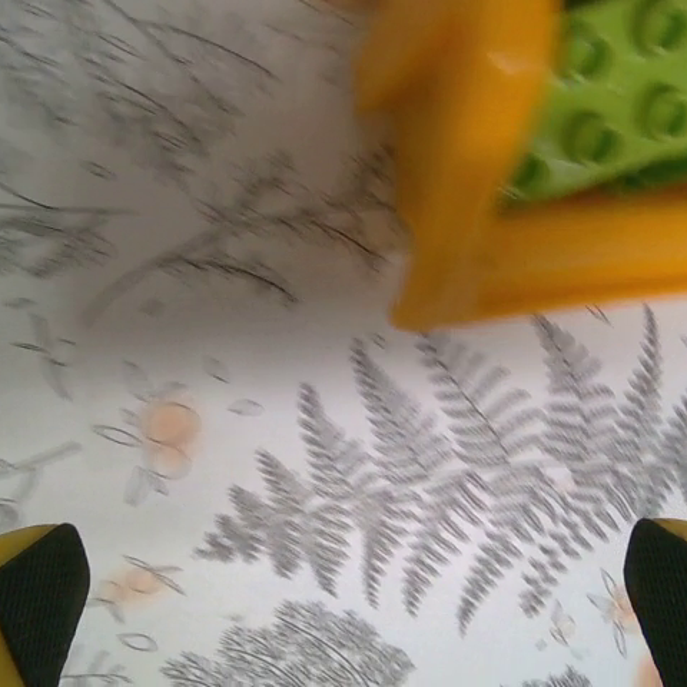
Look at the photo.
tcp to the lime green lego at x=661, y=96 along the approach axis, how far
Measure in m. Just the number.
0.048
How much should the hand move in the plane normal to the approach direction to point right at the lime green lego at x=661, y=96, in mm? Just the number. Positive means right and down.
[60, -68]
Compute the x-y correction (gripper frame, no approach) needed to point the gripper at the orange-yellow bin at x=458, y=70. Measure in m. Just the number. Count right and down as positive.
[0.013, -0.072]
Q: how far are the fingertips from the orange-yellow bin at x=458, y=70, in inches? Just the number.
2.9
